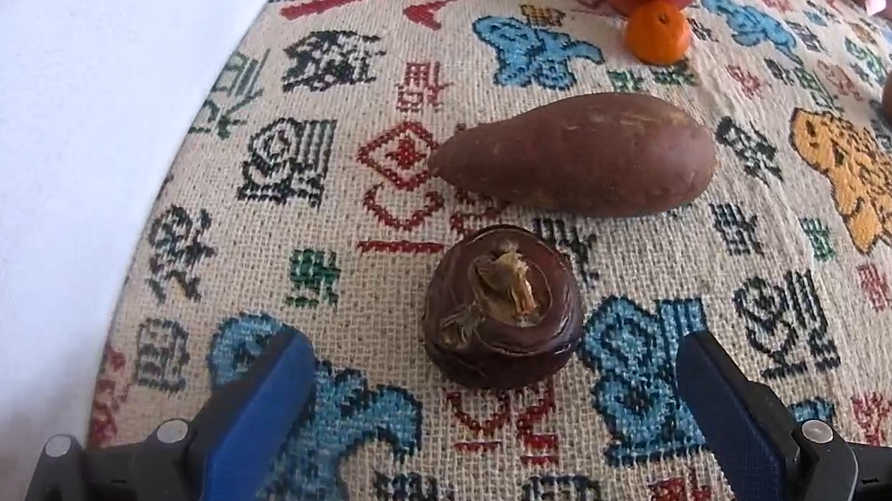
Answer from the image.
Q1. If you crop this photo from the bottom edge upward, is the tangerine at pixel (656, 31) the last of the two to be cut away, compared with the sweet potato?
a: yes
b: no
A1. a: yes

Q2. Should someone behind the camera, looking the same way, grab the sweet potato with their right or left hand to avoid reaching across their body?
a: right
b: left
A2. a: right

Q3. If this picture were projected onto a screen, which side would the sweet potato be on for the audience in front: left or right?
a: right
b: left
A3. a: right

